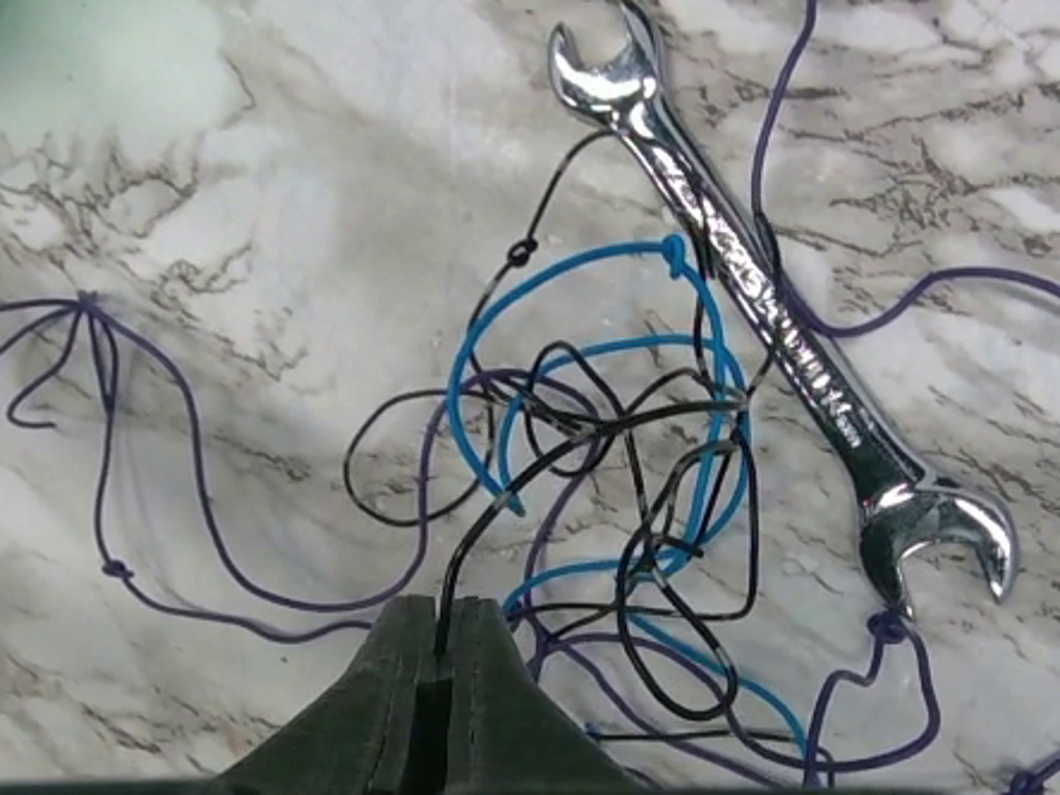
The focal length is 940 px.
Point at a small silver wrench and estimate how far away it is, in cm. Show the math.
Pixel: (915, 508)
Opposite edges: (597, 67), (936, 543)
Span in the image = √((936 − 597)² + (543 − 67)²) = 584 px
Actual span ≈ 12.3 cm
Depth = focal length × actual span ÷ span in the image = 940 × 12.3 ÷ 584 = 19.8 cm
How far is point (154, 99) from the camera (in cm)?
25.0
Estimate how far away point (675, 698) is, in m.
0.22
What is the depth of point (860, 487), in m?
0.19
